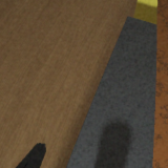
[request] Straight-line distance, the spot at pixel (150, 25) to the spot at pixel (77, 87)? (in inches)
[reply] 38.9 inches.
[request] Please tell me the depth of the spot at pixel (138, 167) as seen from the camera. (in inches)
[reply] 20.7 inches.
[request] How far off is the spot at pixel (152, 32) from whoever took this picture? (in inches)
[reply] 29.3 inches.
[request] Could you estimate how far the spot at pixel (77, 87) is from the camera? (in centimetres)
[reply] 170.1 centimetres.
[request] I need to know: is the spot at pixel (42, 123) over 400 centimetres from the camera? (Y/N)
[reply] N.
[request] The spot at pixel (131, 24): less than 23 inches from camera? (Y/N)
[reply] N.
